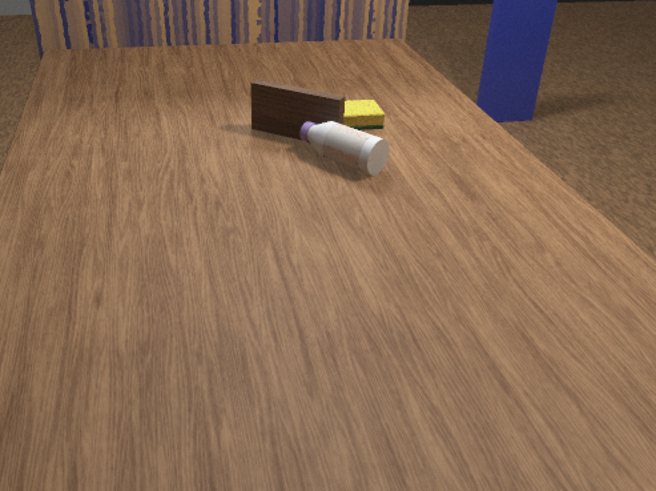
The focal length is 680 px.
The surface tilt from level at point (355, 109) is 2°.
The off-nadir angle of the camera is 57°.
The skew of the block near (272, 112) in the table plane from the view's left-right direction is 24°.
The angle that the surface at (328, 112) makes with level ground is 90°.
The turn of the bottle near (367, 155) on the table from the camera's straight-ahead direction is 53°.
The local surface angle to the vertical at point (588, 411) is 90°.
